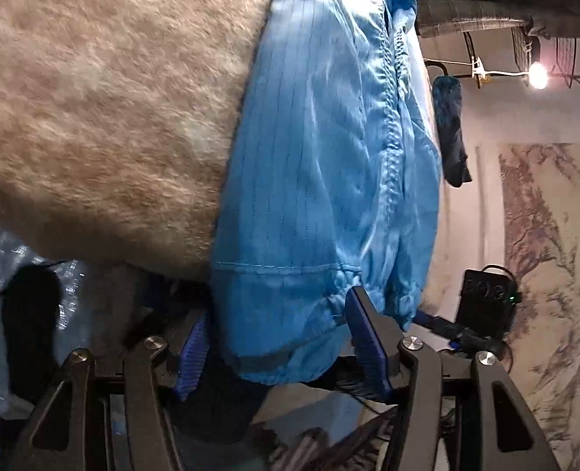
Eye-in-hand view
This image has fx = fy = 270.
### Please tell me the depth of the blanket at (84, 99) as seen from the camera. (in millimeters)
About 57 millimeters.

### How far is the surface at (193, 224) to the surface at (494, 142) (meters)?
About 1.815 meters.

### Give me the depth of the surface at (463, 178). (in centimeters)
About 70.7 centimeters.

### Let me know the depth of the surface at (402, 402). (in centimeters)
About 6.7 centimeters.

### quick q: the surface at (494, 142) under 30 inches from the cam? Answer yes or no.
No.

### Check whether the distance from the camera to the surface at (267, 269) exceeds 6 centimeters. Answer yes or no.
Yes.

